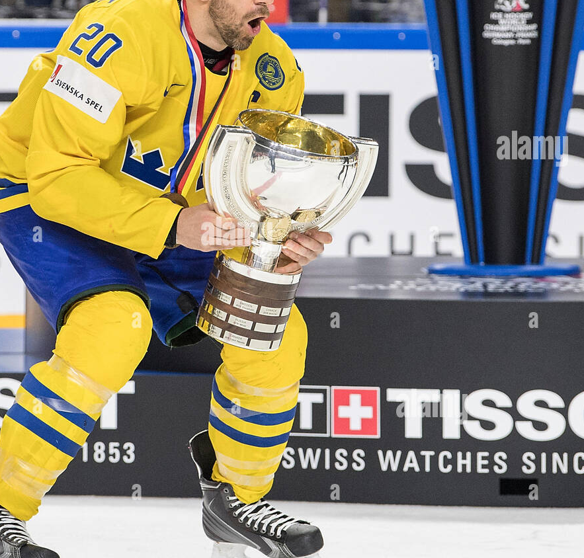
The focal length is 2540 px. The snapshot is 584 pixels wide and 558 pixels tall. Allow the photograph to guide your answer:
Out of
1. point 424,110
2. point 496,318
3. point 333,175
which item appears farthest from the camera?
point 424,110

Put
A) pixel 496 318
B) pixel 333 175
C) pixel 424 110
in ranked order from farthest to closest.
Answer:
pixel 424 110 > pixel 496 318 > pixel 333 175

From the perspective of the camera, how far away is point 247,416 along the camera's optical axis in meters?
4.72

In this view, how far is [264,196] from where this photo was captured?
4.20m

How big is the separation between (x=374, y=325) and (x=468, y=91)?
110cm

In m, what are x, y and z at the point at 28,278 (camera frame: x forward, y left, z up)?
(4.61, 0.48, 0.00)

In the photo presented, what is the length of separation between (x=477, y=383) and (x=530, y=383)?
12 centimetres

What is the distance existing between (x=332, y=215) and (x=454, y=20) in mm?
2285

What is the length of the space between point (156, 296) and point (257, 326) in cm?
45

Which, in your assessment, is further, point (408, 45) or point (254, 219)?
point (408, 45)

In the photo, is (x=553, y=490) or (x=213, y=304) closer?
(x=213, y=304)

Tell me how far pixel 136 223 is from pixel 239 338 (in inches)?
13.2

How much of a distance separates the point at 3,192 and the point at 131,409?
4.16ft

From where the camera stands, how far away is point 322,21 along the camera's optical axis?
11.0 meters

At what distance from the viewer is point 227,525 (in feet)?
15.9

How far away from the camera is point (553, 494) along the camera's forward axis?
5.68 metres

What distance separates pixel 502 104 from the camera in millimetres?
6546

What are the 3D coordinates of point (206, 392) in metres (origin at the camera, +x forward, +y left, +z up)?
(5.83, 0.20, -0.26)

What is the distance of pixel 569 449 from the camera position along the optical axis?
5.66 meters

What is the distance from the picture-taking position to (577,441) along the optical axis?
18.5ft

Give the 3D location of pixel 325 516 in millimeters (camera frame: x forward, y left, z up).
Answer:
(5588, -73, -521)

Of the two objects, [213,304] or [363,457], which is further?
[363,457]

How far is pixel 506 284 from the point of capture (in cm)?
622
